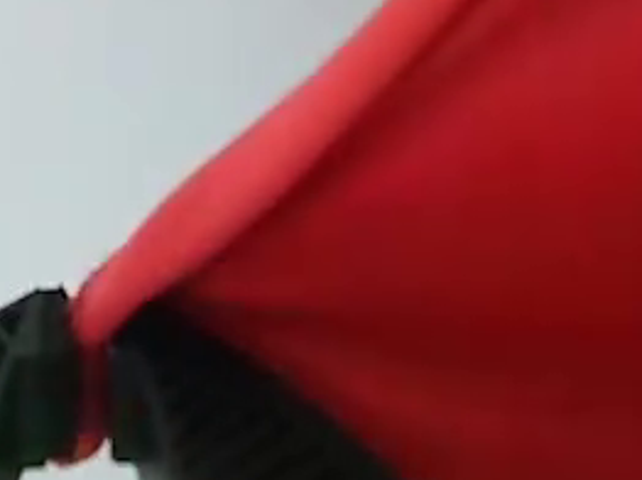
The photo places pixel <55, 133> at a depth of 12.9 in.
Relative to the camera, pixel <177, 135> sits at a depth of 13.5 in.
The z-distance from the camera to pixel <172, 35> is 12.7 in.
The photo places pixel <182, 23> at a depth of 12.7 in.
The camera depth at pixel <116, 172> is 13.5 in.
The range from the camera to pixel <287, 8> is 13.1 in.
